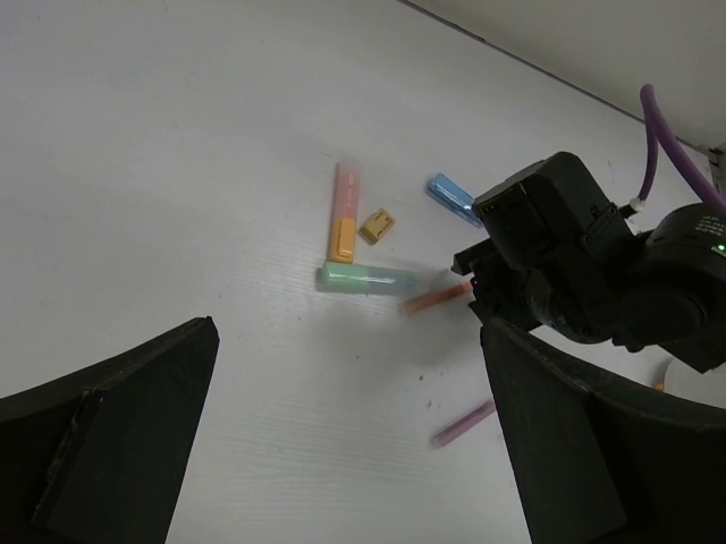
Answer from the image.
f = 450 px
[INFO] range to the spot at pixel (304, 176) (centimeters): 45
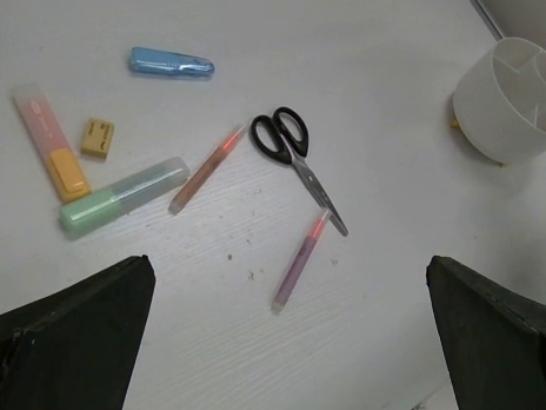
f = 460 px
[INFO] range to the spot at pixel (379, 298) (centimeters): 47
